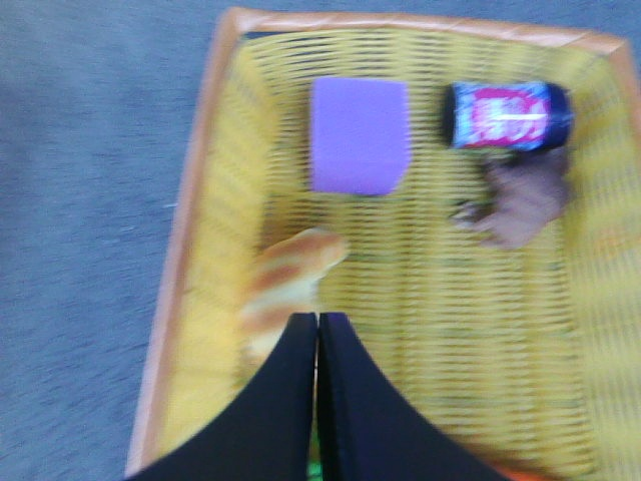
Is the surface at <214, 113> more distant from the camera than 0.5 m?
Nope.
Is the surface at <21, 67> more distant from the camera than 0.2 m?
Yep.
Is the surface at <235, 158> more distant from the camera than 0.47 m?
Nope.
Is the surface at <628, 281> more distant from the camera than 0.6 m?
Nope.
Is the surface at <525, 152> more distant from the camera than 0.9 m?
Nope.
Is the surface at <271, 192> more distant from the camera than 0.8 m?
Nope.
